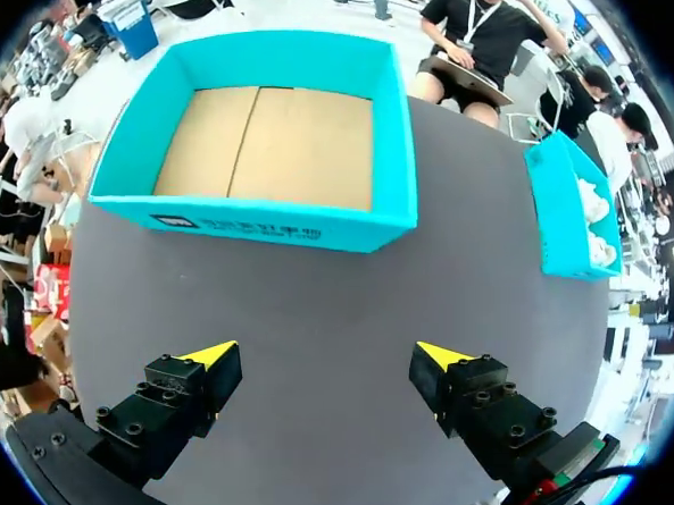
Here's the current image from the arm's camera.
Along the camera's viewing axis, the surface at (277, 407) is 11.4 in out.
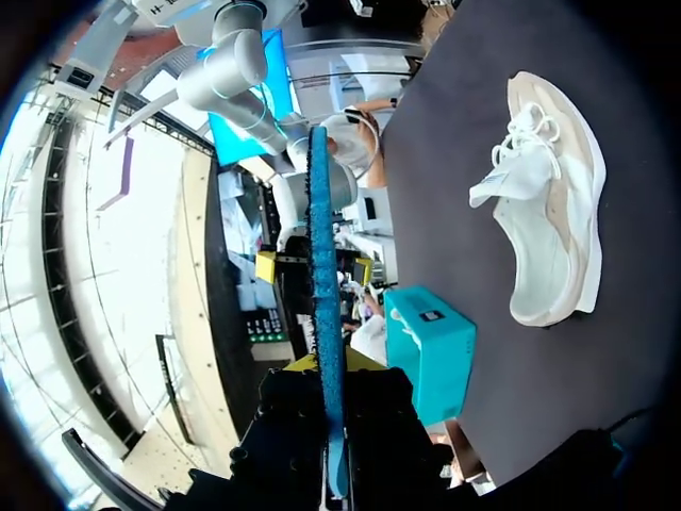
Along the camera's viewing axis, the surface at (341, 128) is 45.0 in out.
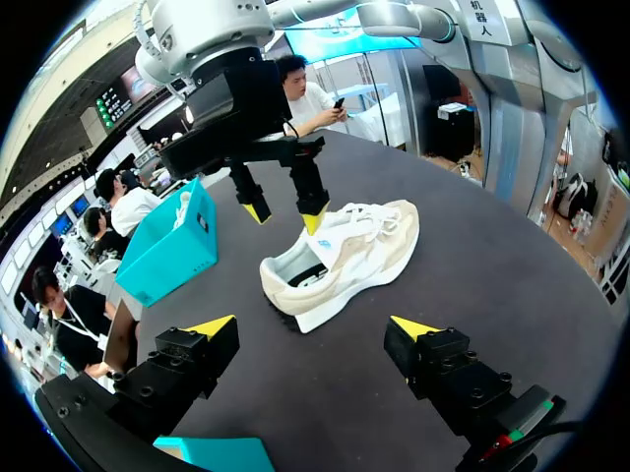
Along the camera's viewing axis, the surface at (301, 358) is 10.6 in out.
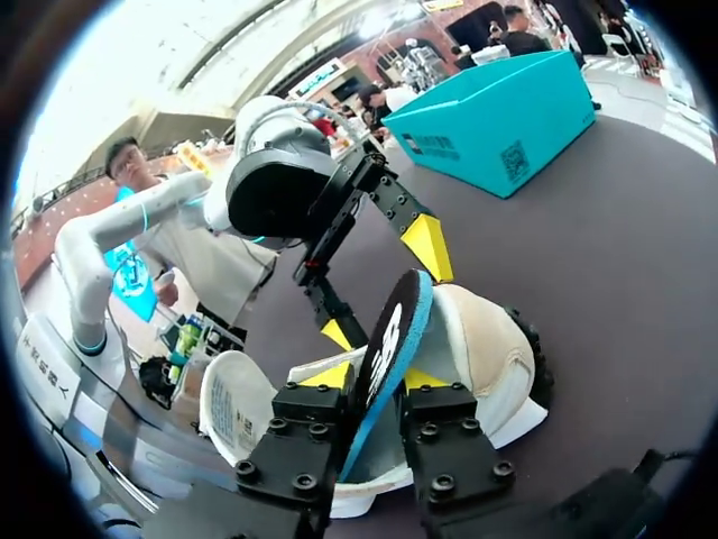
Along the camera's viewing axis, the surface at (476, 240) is 10.4 in out.
